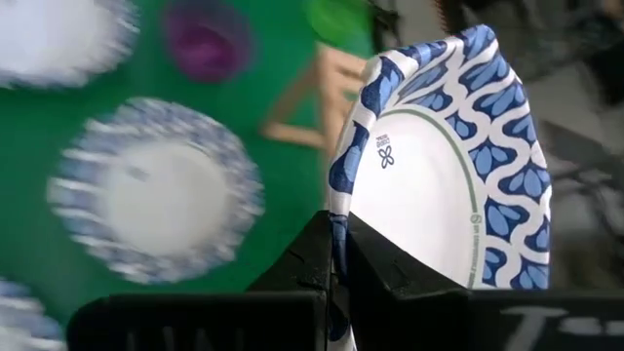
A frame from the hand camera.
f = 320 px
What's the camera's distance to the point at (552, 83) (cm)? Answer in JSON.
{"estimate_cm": 281.8}
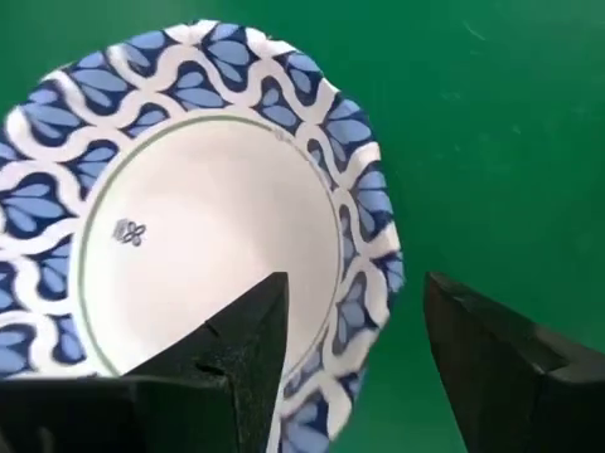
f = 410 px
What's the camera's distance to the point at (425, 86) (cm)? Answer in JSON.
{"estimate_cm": 16.8}
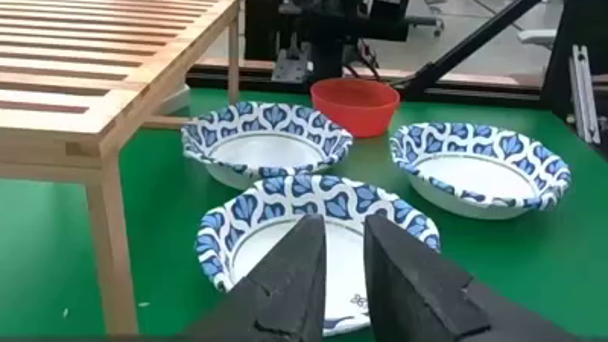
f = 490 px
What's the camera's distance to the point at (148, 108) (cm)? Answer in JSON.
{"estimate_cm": 27.6}
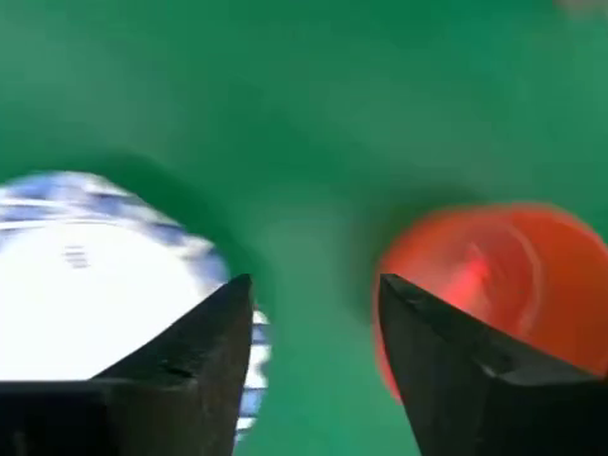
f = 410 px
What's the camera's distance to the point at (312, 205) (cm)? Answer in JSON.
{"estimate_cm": 22.8}
